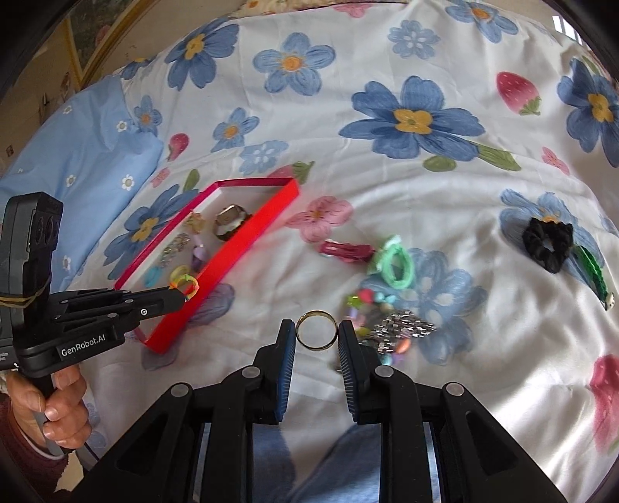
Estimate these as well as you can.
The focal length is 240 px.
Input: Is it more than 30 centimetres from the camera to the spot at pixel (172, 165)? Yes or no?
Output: Yes.
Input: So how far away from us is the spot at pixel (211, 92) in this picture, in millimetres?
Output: Around 462 millimetres.
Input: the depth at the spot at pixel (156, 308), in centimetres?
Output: Its depth is about 15.0 centimetres.
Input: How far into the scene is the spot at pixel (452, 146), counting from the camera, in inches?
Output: I'd estimate 12.5 inches.
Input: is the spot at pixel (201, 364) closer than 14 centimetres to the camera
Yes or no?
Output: No.
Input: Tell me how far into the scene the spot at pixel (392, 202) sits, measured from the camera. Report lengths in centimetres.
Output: Roughly 26.1 centimetres from the viewpoint.
